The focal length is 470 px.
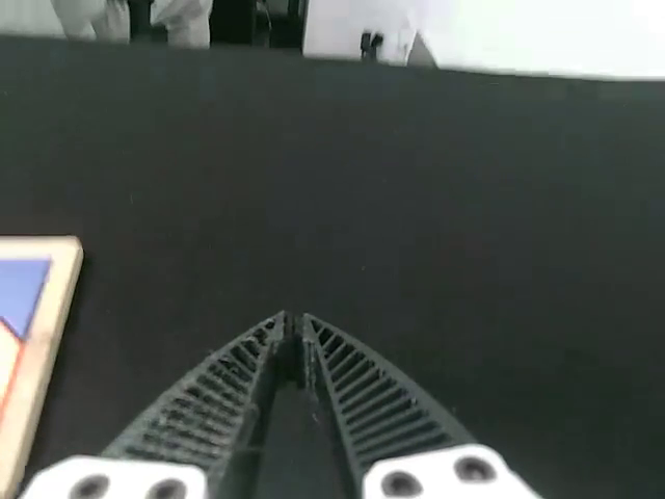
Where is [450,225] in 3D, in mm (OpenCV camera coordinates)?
(71, -10, 272)

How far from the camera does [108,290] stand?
0.222 metres

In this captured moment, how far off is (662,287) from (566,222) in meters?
0.060

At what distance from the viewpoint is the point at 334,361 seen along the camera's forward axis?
109 millimetres

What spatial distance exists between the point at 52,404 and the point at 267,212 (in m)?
0.134

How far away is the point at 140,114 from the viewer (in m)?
0.302

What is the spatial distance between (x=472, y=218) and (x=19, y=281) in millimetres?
235

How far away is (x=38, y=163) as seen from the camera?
267 mm

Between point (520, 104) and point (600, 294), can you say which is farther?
point (520, 104)

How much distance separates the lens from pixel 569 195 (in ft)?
0.976

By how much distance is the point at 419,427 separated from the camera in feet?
0.284

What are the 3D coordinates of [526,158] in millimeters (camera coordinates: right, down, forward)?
(133, -56, 316)

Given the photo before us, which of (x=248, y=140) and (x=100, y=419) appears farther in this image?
(x=248, y=140)

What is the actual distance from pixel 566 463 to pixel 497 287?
86mm

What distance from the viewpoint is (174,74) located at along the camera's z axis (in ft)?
1.095

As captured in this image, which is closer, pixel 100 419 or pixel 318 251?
pixel 100 419

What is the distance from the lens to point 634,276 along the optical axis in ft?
0.861

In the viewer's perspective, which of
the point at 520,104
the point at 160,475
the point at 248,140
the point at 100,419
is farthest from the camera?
the point at 520,104

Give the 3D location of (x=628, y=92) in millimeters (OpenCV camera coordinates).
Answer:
(243, -121, 381)

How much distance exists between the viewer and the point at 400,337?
224mm

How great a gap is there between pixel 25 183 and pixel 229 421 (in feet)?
0.760

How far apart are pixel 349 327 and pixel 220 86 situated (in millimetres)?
202

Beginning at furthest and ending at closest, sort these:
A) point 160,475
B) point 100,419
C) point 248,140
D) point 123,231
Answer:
point 248,140
point 123,231
point 100,419
point 160,475
